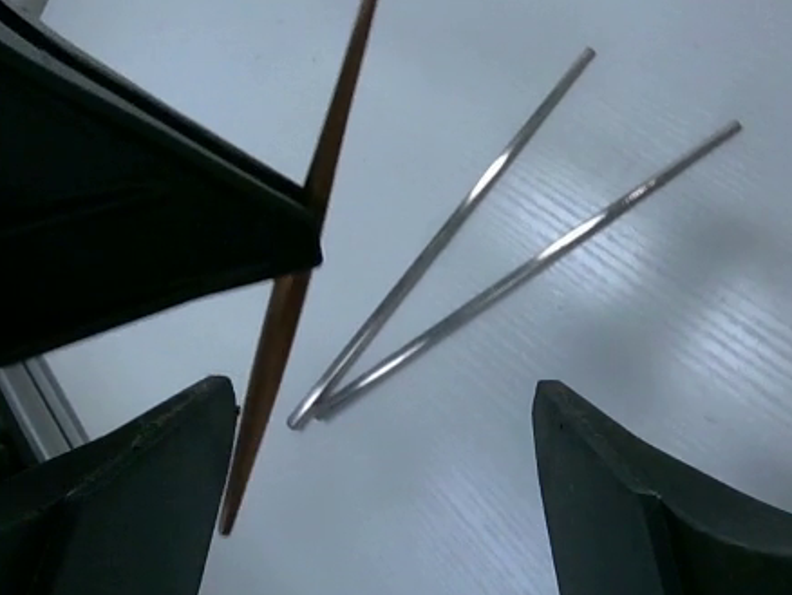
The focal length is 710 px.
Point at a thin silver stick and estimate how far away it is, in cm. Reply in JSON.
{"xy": [510, 152], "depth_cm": 32.3}
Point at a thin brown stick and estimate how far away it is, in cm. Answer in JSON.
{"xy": [290, 290], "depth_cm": 16.7}
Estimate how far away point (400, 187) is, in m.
0.357
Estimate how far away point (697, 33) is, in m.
0.285
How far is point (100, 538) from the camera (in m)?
0.086
